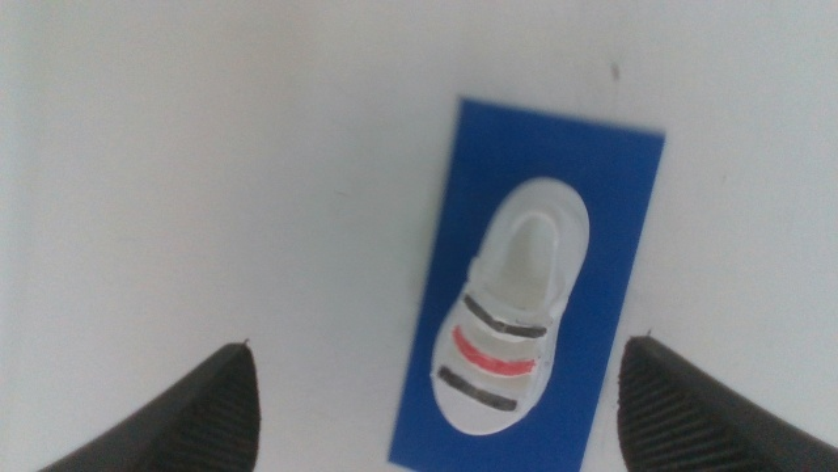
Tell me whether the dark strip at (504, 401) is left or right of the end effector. right
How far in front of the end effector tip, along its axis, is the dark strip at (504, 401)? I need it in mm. around 126 mm
